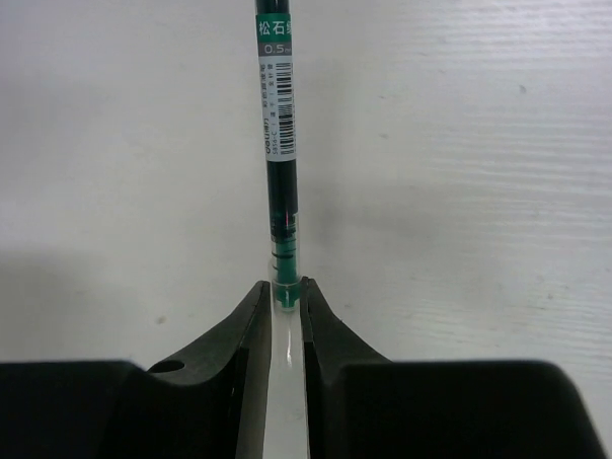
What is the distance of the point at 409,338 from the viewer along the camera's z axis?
0.209m

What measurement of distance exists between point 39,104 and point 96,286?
0.397 ft

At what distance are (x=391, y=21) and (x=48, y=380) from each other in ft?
0.609

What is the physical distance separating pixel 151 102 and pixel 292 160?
0.139 m

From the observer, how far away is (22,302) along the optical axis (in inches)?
11.72

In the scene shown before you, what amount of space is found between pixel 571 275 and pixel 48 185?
0.304 meters

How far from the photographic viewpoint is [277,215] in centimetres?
12.7

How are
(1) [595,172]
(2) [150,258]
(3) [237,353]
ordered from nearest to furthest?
(3) [237,353]
(1) [595,172]
(2) [150,258]

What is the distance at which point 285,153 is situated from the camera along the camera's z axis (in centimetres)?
11.9

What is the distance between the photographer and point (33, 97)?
0.246 meters

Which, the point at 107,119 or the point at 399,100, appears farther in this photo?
the point at 107,119

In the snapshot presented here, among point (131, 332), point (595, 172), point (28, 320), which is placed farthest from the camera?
point (28, 320)

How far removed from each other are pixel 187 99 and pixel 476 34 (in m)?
0.143

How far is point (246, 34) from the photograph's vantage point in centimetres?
19.6

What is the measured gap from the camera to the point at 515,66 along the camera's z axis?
165mm

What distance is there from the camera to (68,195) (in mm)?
257

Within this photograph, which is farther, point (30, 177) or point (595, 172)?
point (30, 177)

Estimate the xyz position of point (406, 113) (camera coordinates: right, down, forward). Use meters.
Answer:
(0.046, -0.052, 0.183)

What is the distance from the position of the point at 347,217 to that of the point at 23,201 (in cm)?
22.6

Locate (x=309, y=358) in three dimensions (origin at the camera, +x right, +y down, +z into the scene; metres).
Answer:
(0.001, 0.026, 0.080)

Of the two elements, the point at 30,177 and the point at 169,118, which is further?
the point at 30,177

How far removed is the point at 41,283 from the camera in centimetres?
28.6

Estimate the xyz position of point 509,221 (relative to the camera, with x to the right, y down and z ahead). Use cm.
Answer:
(9.1, -0.4, 18.0)
